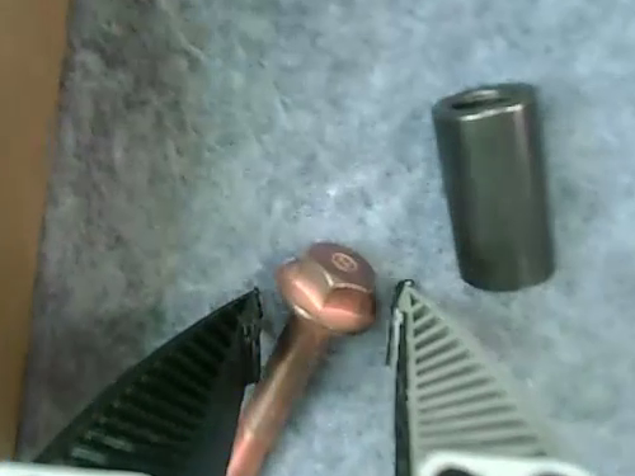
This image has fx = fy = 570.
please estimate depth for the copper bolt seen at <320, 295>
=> 0.109 metres
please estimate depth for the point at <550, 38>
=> 0.104 metres
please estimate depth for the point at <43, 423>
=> 0.141 metres
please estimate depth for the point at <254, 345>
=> 0.121 metres
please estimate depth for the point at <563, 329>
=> 0.128 metres
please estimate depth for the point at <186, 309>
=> 0.127 metres
